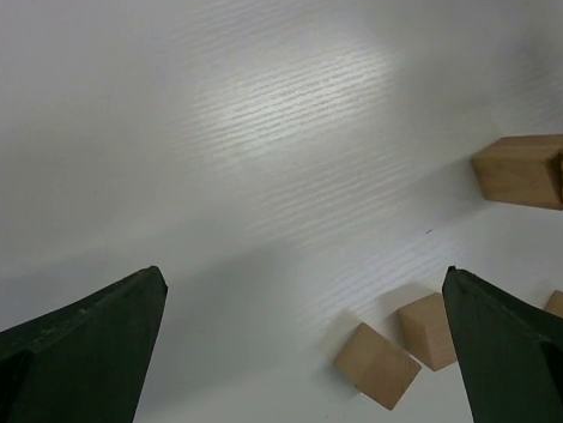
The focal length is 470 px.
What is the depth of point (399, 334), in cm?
28.2
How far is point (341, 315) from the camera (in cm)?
26.8
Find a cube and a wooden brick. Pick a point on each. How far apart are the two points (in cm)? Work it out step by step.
Cube: at (516, 170), depth ≈ 24.9 cm
Wooden brick: at (381, 369), depth ≈ 24.8 cm
Offset in the image plane ≈ 12.8 cm
Depth offset = 24.9 − 24.8 = 0.1 cm
Distance = √(offset in the image plane² + depth offset²) = √(12.8² + 0.1²) = 12.8 cm
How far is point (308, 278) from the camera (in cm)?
25.8
